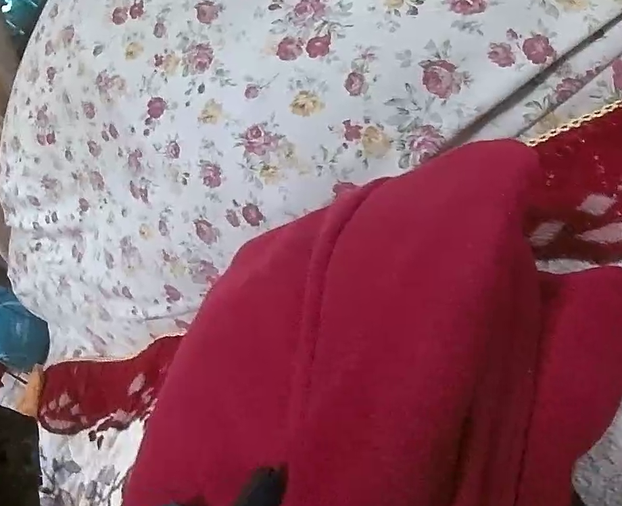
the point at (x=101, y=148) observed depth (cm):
48
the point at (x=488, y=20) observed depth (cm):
22
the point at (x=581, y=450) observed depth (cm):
8
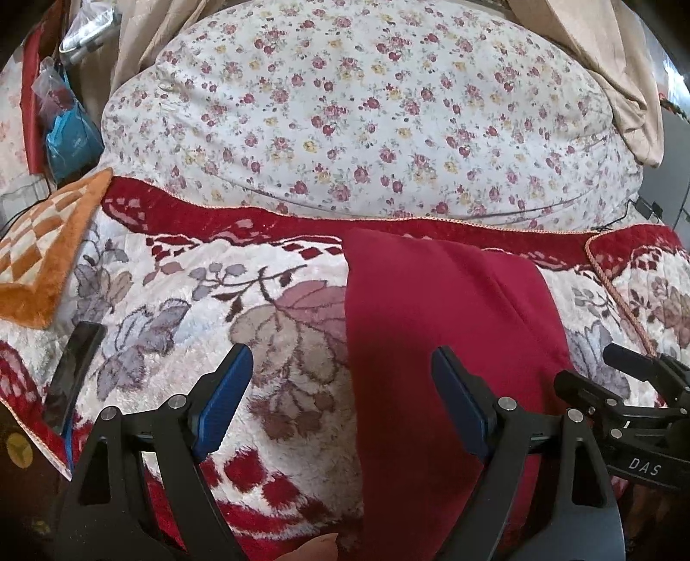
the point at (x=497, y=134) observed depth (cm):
42
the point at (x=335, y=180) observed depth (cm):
44
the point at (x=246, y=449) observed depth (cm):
16
